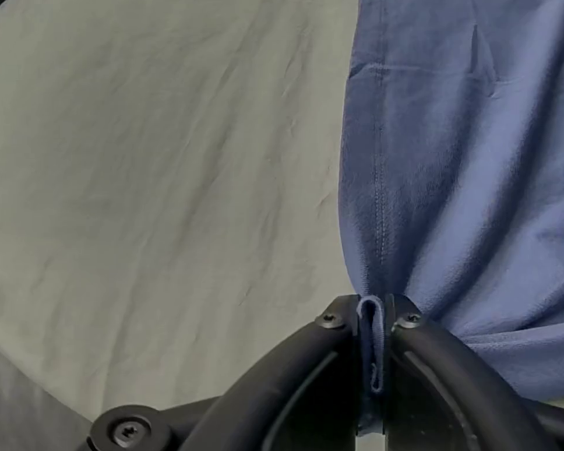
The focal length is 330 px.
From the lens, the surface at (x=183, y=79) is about 8.7 inches away.
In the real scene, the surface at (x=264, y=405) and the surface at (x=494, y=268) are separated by 5.0 inches, point to point.
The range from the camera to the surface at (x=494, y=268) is 5.4 inches.
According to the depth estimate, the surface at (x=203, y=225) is 7.2 inches from the camera.
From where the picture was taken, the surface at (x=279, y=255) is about 6.6 inches away.
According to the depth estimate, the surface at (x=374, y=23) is 7.9 inches from the camera.
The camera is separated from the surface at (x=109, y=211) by 7.9 inches.
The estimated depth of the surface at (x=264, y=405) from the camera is 2.6 inches.
